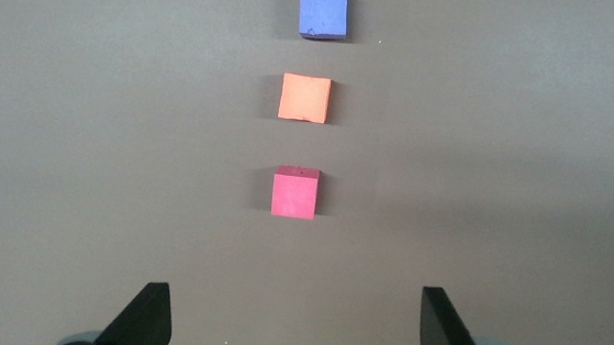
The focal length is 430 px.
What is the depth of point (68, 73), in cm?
63.0
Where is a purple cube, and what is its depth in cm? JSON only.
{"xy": [322, 12], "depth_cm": 55.2}
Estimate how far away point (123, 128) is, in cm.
64.1
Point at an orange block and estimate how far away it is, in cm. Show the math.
Location: (305, 97)
Edge pixels: (281, 95), (329, 102)
Apparent span = √((329 − 281)² + (102 − 95)²) = 49 px
Actual span ≈ 6.5 cm
Depth = focal length × actual span / apparent span = 430 × 6.5 / 49 = 57.0 cm
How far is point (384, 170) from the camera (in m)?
0.639
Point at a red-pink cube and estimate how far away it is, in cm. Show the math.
Location: (296, 192)
Edge pixels: (291, 216), (298, 167)
Apparent span = √((298 − 291)² + (216 − 167)²) = 49 px
Actual span ≈ 7.1 cm
Depth = focal length × actual span / apparent span = 430 × 7.1 / 49 = 62.3 cm
